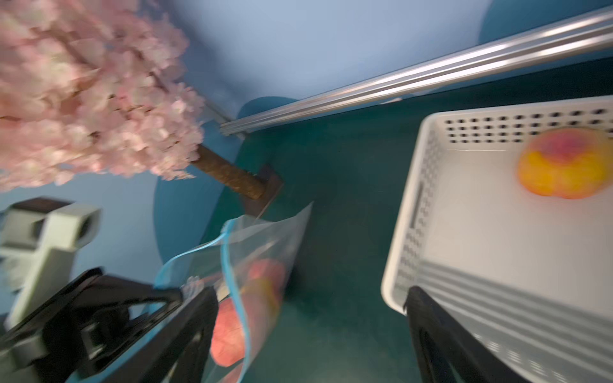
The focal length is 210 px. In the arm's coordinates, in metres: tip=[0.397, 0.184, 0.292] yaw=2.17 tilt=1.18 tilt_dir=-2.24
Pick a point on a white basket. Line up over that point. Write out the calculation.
White basket: pixel (507, 253)
Spot straight below the gripper: (436, 331)
Offset right in the image: about 0.103 m
Offset up in the image: about 0.073 m
Image right, in the arm's axes = (cos(yaw), sin(yaw)) = (cos(2.17), sin(2.17)) = (-0.564, 0.826)
Image up, in the arm's axes = (-sin(yaw), cos(yaw)) = (-0.826, -0.564)
Move = offset right * image right + offset up * image up = 0.103 * (-0.564, 0.826) + 0.073 * (-0.826, -0.564) = (-0.118, 0.044) m
Goal = tip + move = (0.397, 0.184) + (-0.118, 0.044) = (0.279, 0.228) m
Distance to move = sqrt((-0.118)^2 + 0.044^2) = 0.126 m
Lined up before the move (within 0.02 m)? 0.126 >= 0.02, so no
